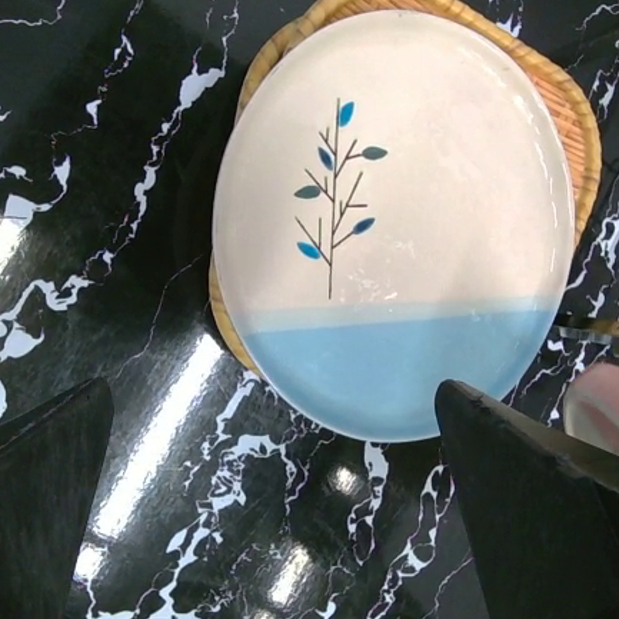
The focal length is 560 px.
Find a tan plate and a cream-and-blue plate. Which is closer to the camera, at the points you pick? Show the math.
Tan plate: pixel (572, 116), depth ≈ 31.0 cm
Cream-and-blue plate: pixel (398, 216), depth ≈ 27.2 cm
Depths: 27.2 < 31.0
Answer: cream-and-blue plate
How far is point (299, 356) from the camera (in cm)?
26.2
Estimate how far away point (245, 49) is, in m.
0.29
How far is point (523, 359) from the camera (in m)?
0.31
